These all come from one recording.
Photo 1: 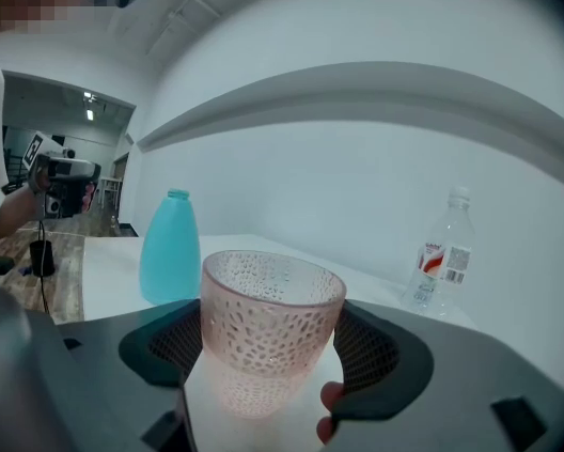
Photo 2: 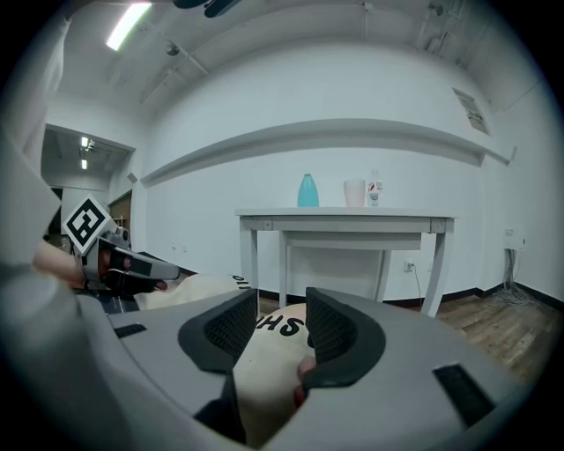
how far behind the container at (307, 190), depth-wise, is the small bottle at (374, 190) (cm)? 7.6 centimeters
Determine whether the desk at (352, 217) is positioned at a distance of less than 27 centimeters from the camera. no
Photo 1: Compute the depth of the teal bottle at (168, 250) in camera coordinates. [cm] 15.7 centimeters
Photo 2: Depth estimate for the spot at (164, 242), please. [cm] 173.0 centimeters
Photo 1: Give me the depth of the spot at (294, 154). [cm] 70.8 centimeters
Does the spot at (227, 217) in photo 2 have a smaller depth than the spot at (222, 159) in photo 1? no
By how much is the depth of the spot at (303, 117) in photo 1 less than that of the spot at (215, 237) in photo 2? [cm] 66.9 centimeters
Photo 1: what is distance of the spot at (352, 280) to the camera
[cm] 42.8 centimeters
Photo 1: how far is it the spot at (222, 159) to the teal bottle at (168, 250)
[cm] 95.8 centimeters
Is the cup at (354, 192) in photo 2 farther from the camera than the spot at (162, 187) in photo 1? no
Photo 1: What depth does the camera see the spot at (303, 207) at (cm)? 68.4 centimeters
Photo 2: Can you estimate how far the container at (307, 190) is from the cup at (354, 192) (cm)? 16.7 centimeters
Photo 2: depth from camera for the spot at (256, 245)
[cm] 50.7 centimeters
